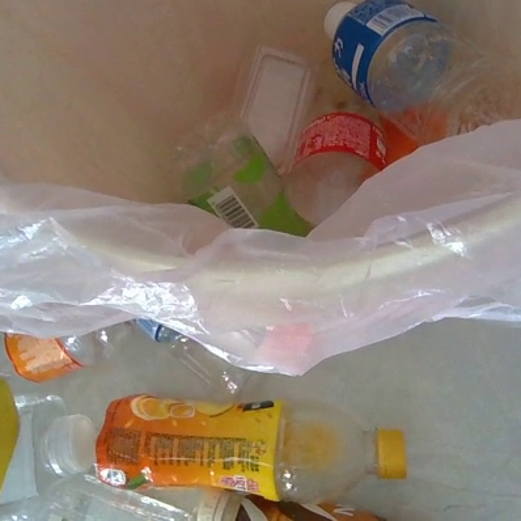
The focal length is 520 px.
### Reading the photo as a north-up map, which of the translucent bag liner located at [85, 271] or the green-labelled bottle located at [236, 187] would you reach first when walking in from its southern edge?
Options: the green-labelled bottle | the translucent bag liner
the translucent bag liner

### If this photo were mirrored horizontally, on which side of the gripper would the translucent bag liner located at [85, 271] appear, right or left?
Options: right | left
right

### If tape were laid horizontally from the left edge of the picture, which would it reach using less tape, the green-labelled bottle located at [236, 187] or the red-labelled bottle located at [341, 148]?
Options: the red-labelled bottle | the green-labelled bottle
the green-labelled bottle

### Seen from the camera, does reaching the translucent bag liner located at [85, 271] from its left put the hand between the green-labelled bottle located at [236, 187] and the translucent bag liner located at [85, 271]?
Options: yes | no
no

### If you cropped rows off the bottom of the photo one at a time, which of the green-labelled bottle located at [236, 187] or the translucent bag liner located at [85, 271] would disappear first?
Options: the translucent bag liner | the green-labelled bottle
the translucent bag liner

